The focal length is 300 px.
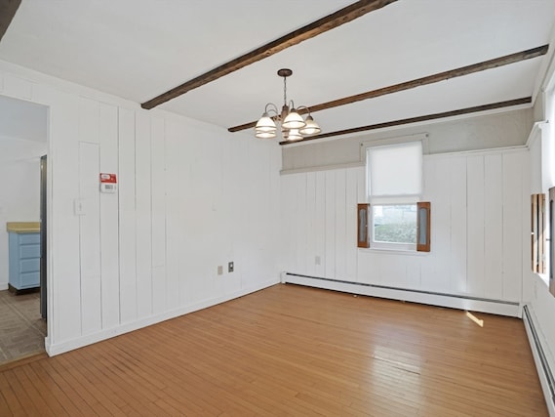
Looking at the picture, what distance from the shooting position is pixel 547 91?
8.57 ft

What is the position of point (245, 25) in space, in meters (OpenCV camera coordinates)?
(-0.23, -1.29, 2.15)

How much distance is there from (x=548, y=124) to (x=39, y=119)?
19.2ft

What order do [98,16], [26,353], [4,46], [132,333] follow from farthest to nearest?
[132,333] → [26,353] → [4,46] → [98,16]

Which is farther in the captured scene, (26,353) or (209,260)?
(209,260)

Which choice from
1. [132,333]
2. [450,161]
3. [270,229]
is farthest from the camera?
[270,229]

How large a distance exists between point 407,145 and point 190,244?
3.49 meters

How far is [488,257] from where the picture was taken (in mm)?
3917

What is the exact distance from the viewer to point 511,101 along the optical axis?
3594 millimetres

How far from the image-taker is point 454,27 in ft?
7.08

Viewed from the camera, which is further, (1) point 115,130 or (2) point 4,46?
(1) point 115,130

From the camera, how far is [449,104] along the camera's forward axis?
3733mm

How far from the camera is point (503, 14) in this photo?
6.54ft

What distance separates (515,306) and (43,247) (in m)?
5.85

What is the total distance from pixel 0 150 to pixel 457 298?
24.9 ft

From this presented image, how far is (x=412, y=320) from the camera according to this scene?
3.74 m

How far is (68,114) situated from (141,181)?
0.98 m

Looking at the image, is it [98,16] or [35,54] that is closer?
[98,16]

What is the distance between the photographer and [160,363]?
9.04ft

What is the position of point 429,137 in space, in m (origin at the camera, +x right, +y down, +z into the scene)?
(2.20, -1.03, 4.34)

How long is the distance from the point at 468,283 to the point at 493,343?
1.12m

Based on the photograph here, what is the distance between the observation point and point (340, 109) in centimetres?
397

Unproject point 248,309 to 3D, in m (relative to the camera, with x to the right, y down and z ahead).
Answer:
(-0.41, 1.43, 4.30)
